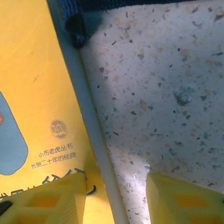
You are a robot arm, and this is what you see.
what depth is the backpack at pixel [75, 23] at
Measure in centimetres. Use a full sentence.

Along the camera's viewing axis, the backpack at pixel [75, 23] is 7.9 cm out.

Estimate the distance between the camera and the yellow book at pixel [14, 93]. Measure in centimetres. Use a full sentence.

From the lens, the yellow book at pixel [14, 93] is about 9.2 cm away.

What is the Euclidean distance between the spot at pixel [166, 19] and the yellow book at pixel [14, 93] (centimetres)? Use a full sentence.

The spot at pixel [166, 19] and the yellow book at pixel [14, 93] are 7.9 cm apart.

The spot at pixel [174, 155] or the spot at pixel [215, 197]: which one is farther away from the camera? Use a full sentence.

Between the spot at pixel [174, 155] and the spot at pixel [215, 197], the greater distance from the camera belongs to the spot at pixel [174, 155].

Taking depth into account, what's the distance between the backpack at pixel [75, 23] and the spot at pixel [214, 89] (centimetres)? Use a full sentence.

The spot at pixel [214, 89] lies at a distance from the backpack at pixel [75, 23] of about 6.5 cm.

